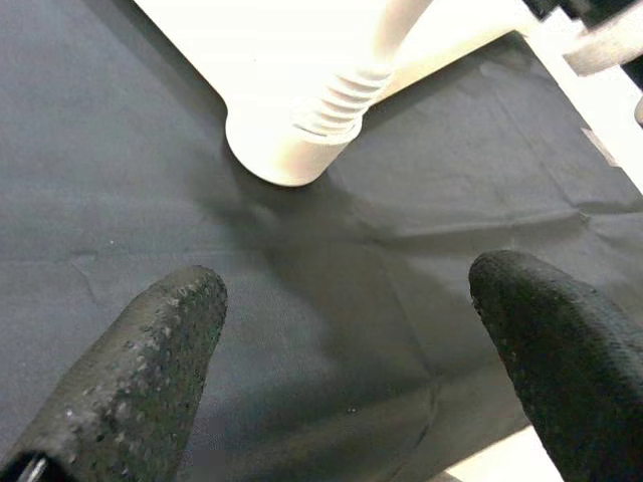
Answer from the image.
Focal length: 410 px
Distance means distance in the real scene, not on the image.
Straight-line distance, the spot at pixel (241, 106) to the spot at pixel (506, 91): 351 mm.
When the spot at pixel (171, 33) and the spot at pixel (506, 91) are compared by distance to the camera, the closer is the spot at pixel (171, 33).
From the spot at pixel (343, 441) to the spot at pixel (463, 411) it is 86 mm.
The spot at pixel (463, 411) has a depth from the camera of 241 mm.
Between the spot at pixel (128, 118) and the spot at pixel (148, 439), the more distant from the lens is the spot at pixel (128, 118).
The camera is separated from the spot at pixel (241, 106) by 213 mm.
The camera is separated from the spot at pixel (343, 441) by 194 mm.
